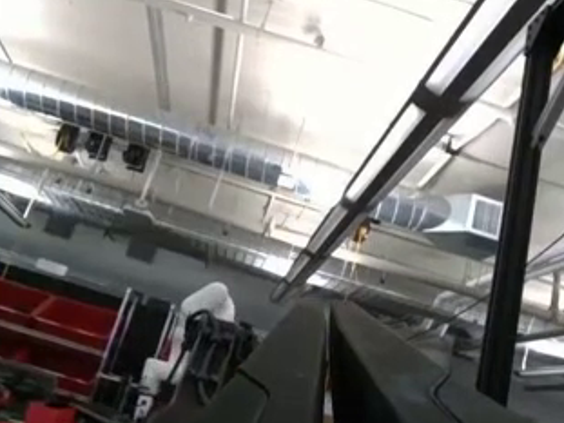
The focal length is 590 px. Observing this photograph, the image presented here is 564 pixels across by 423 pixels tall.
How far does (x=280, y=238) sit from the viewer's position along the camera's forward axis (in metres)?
4.750

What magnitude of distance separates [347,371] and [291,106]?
3497mm

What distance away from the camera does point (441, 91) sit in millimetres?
2051

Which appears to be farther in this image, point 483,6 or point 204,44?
point 204,44

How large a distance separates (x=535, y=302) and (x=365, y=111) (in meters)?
2.471

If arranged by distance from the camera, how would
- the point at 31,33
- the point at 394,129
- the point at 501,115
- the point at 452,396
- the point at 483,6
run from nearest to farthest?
the point at 452,396 → the point at 483,6 → the point at 394,129 → the point at 501,115 → the point at 31,33

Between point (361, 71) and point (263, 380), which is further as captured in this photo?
point (361, 71)

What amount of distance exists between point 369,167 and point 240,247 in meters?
1.964

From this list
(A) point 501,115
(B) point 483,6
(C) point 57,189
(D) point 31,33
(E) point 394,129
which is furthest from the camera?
(C) point 57,189

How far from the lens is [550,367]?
4.896 metres

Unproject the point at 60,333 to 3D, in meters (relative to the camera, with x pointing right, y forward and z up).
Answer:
(-1.526, 4.014, -0.840)

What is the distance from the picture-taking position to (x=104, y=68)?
12.111 ft

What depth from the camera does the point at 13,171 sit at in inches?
185.51

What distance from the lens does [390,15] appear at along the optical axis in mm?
2710

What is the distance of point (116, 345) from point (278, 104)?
2.158 meters

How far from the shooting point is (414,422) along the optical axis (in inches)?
2.53

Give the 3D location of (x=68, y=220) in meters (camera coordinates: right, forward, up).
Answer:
(-1.796, 4.921, -0.080)

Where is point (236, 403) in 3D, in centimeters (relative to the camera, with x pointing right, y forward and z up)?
(-0.5, 6.6, -2.2)

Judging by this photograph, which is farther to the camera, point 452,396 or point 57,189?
point 57,189

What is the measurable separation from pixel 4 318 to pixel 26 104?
143.1cm

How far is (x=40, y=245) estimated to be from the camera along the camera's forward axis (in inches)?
188.40

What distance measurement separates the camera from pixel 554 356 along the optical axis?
15.935ft

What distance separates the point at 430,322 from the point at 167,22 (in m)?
3.104
